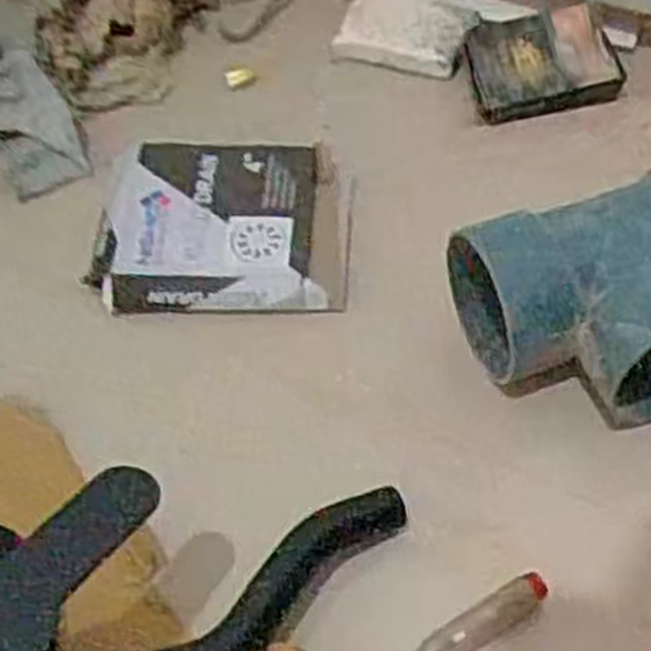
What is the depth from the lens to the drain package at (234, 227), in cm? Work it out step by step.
Opposite edges: (97, 229), (350, 227)
Physical span across the view ≈ 14.6 cm
Apparent span = √((350 - 97)² + (229 - 227)²) = 253 px
Focal length ≈ 1000 px
Distance = focal length · physical span / apparent span = 1000 · 14.6 / 253 = 57.7 cm
